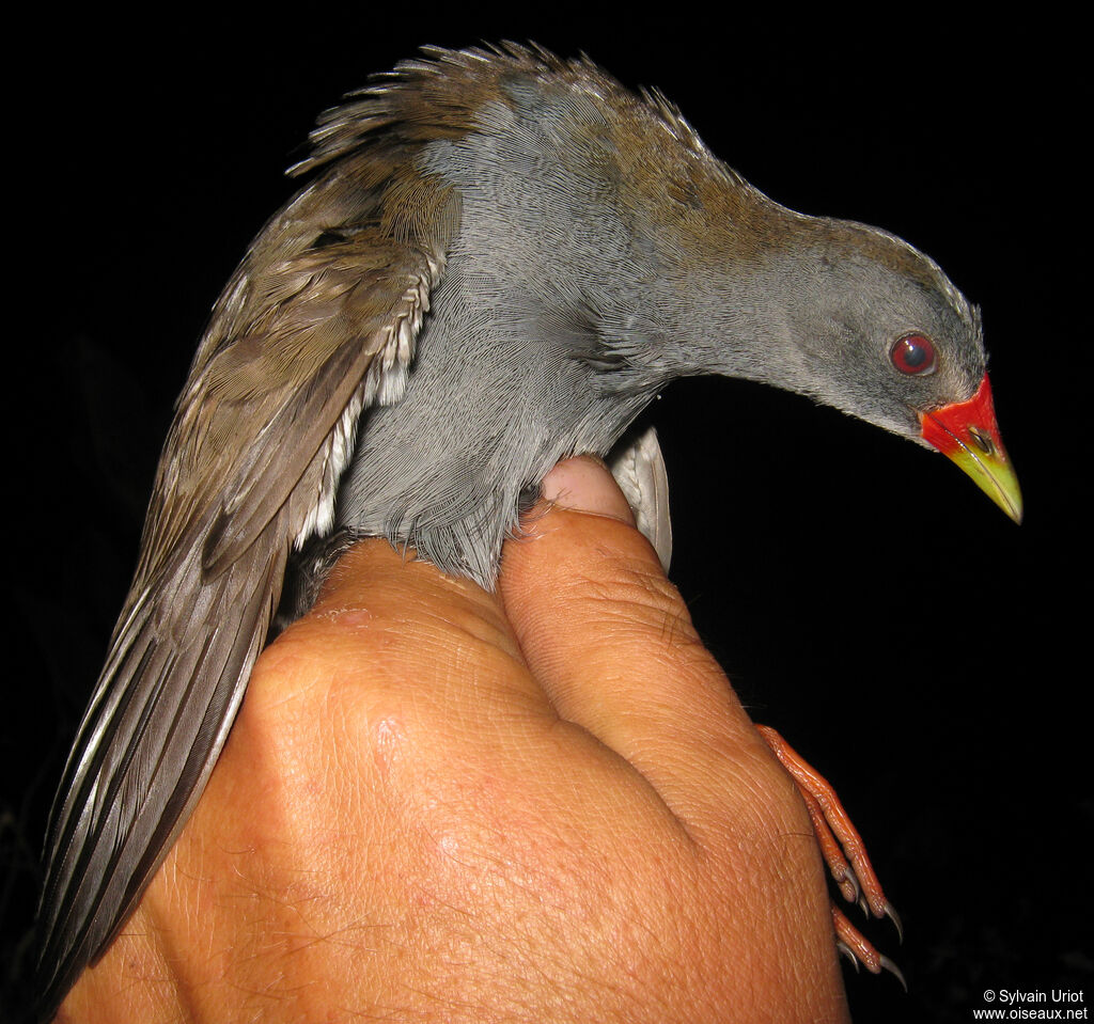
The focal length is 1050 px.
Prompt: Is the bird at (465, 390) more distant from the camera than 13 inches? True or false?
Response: false

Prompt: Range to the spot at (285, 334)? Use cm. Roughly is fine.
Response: 12

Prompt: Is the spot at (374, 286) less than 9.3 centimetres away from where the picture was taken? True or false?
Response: false

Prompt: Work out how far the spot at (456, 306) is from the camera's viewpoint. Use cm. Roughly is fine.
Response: 13

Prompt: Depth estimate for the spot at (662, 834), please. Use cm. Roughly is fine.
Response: 10

